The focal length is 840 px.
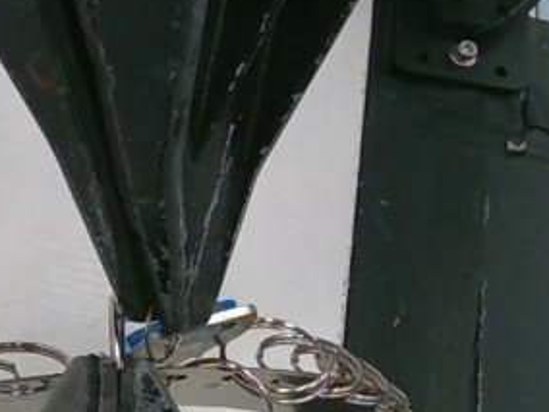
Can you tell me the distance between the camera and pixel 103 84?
0.10 meters

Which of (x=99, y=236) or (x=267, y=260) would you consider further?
(x=267, y=260)

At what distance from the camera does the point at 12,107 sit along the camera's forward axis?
40.5 cm

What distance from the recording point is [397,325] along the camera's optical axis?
39.7 centimetres

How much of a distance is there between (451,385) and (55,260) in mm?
188

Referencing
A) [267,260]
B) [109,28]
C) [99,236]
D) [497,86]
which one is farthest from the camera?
[497,86]

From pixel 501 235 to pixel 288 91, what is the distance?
0.31 meters

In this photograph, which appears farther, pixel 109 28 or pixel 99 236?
pixel 99 236

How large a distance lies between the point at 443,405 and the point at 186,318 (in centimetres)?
27.0

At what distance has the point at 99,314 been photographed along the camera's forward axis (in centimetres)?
37.1

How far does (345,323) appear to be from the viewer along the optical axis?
15.42 inches

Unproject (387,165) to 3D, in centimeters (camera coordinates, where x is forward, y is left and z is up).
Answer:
(43.3, -5.3, 1.9)

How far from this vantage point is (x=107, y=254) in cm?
13.2

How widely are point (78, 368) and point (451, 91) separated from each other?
0.36 meters

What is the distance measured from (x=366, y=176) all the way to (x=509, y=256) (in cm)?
7.7

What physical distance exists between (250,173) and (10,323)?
25.2 cm

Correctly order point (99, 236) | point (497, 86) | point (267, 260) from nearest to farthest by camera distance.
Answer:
point (99, 236) < point (267, 260) < point (497, 86)

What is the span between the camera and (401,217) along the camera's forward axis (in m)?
0.42

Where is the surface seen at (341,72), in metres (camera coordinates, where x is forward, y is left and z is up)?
(0.453, -0.032, 0.068)

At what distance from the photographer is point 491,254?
0.42 meters

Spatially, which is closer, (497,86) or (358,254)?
(358,254)

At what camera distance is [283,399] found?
17.9 centimetres

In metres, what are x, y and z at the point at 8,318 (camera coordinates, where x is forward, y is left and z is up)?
(0.360, 0.119, -0.050)
